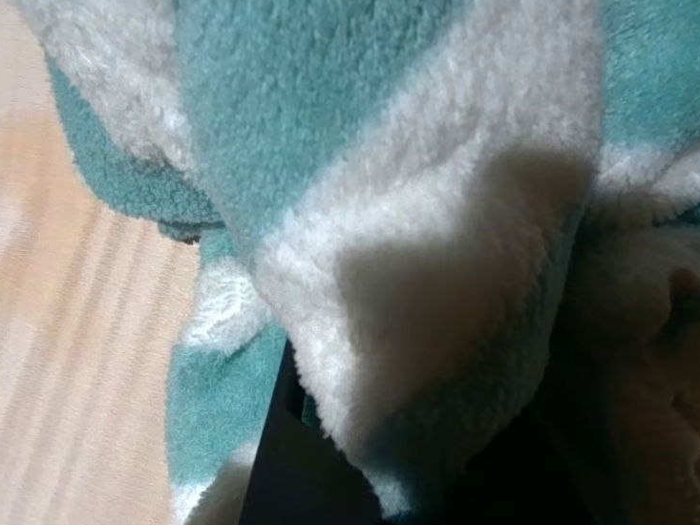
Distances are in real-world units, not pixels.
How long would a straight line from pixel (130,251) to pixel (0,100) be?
about 61 mm
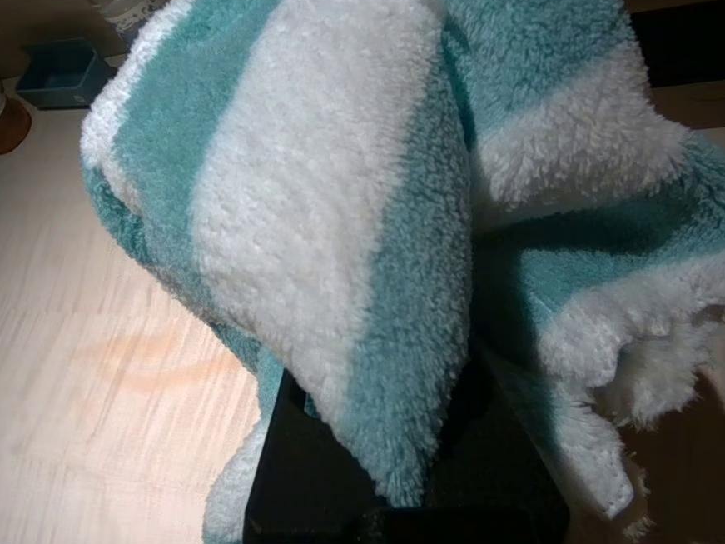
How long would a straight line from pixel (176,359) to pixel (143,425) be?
about 56 mm
